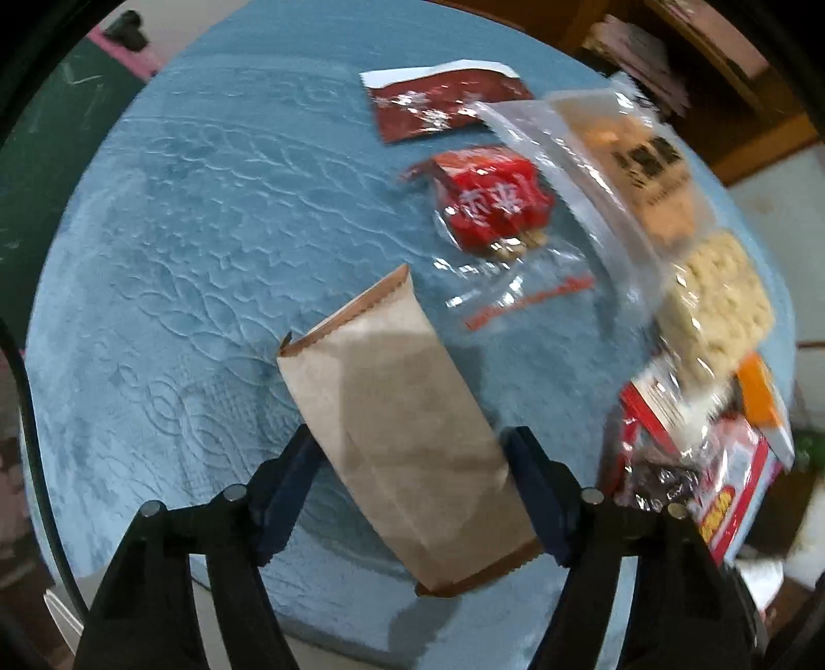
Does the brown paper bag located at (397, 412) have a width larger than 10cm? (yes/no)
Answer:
no
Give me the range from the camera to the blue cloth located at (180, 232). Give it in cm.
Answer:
11.6cm.
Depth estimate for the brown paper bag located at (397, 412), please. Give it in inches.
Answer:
The depth is 3.8in.
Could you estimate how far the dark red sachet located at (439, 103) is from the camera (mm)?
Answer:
The depth is 115mm.
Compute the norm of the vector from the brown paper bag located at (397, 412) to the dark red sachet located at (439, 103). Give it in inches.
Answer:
I get 5.4in.
